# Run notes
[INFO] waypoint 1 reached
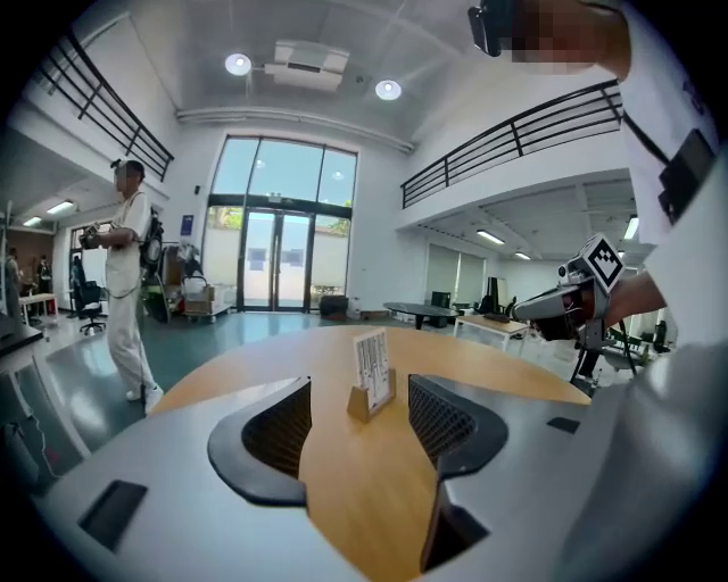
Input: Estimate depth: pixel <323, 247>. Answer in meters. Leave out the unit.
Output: 3.72
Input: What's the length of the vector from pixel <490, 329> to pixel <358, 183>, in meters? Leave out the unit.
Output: 3.83
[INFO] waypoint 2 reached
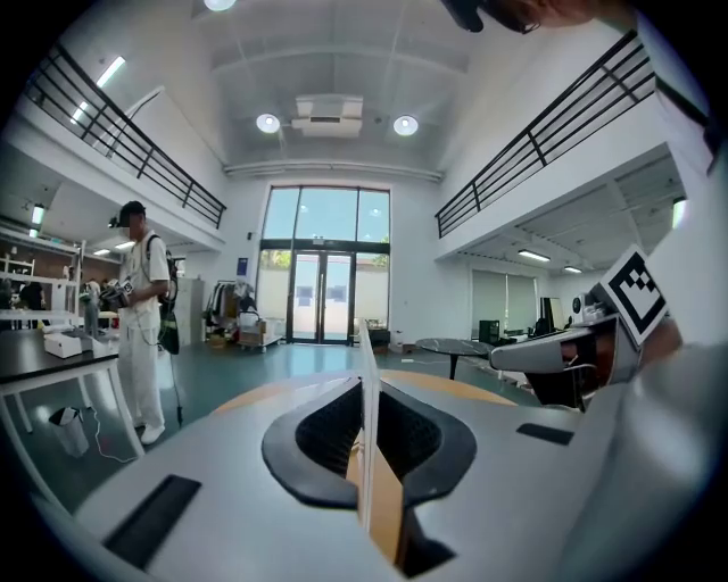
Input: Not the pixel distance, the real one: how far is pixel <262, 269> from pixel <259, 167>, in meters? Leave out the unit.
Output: 2.63
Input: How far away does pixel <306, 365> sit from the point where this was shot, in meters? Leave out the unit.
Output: 2.64
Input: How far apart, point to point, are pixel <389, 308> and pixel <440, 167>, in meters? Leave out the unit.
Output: 3.79
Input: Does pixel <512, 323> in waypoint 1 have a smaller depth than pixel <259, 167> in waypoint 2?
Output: Yep.
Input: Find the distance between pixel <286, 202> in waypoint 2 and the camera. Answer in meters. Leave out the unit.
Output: 3.91
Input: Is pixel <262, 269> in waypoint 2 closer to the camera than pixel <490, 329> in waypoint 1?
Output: Nope.
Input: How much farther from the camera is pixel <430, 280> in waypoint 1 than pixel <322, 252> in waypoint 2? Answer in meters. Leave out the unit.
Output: 0.61
